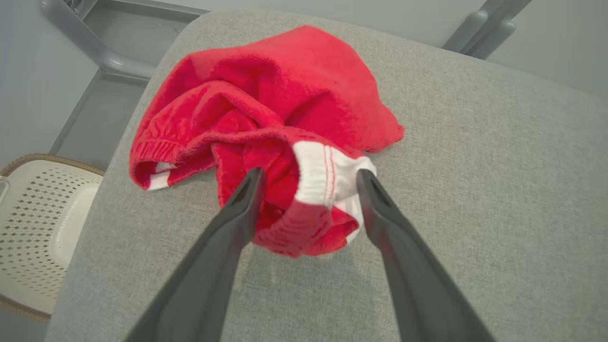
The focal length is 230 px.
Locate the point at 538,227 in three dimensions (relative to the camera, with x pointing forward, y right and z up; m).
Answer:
(0.197, 0.210, -0.057)

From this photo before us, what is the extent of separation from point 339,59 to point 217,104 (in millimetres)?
79

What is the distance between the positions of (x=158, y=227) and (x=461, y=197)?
0.843 feet

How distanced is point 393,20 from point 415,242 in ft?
1.973

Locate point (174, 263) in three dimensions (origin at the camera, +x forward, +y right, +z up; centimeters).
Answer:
(17.7, -10.0, -7.8)

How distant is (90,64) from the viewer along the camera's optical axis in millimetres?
518

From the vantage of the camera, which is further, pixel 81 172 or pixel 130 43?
pixel 130 43

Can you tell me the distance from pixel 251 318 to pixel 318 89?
0.547 feet

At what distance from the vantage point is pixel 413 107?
22.5cm

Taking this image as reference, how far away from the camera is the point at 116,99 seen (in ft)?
1.823

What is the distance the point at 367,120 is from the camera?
0.141m

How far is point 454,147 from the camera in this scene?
0.214m

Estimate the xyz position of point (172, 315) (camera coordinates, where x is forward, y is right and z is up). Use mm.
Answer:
(52, -30, -35)

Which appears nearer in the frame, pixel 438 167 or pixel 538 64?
pixel 438 167

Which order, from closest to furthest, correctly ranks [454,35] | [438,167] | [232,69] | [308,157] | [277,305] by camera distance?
[308,157] < [232,69] < [277,305] < [438,167] < [454,35]

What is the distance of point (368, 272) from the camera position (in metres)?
0.178

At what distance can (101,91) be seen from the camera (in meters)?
0.555

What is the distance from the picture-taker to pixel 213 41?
0.818 feet

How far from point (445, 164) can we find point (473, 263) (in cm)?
8.5

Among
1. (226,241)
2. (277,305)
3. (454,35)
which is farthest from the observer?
(454,35)

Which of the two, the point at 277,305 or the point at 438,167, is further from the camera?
the point at 438,167

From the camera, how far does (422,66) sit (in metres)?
0.248

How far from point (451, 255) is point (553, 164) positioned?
0.152m
